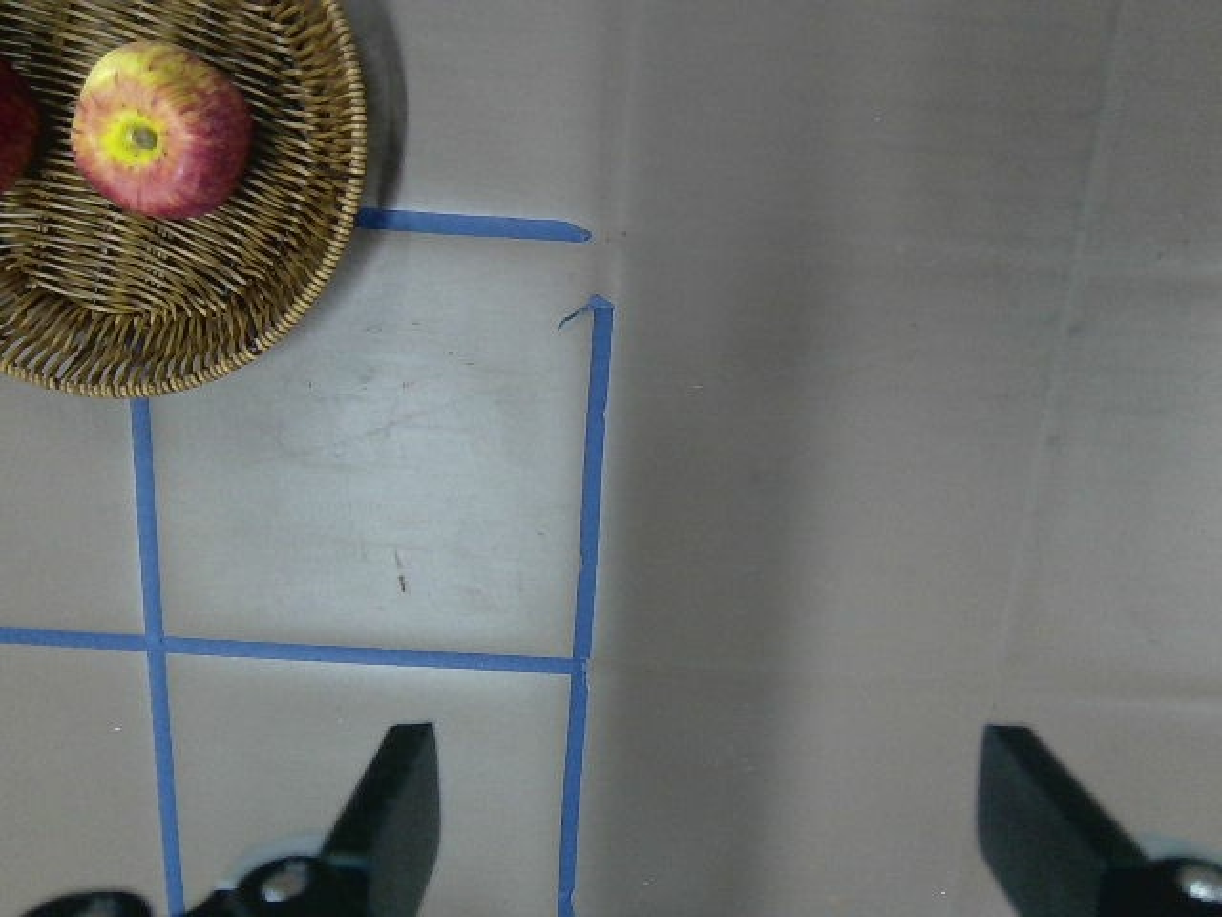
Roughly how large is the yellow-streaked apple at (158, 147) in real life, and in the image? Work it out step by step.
Physical span ≈ 7.1 cm
Edge pixels: (142, 213), (183, 49)
Span in the image = √((183 - 142)² + (213 - 49)²) = 169 px
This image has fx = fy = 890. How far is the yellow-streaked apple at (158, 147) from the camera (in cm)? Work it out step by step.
Depth = focal length · physical span / span in the image = 890 · 7.1 / 169 = 37.4 cm
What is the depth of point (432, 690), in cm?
50.5
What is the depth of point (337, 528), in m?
0.48
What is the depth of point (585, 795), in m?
0.52
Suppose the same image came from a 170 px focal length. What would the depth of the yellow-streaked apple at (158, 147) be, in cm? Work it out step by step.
Depth = focal length · physical span / span in the image = 170 · 7.1 / 169 = 7.1 cm
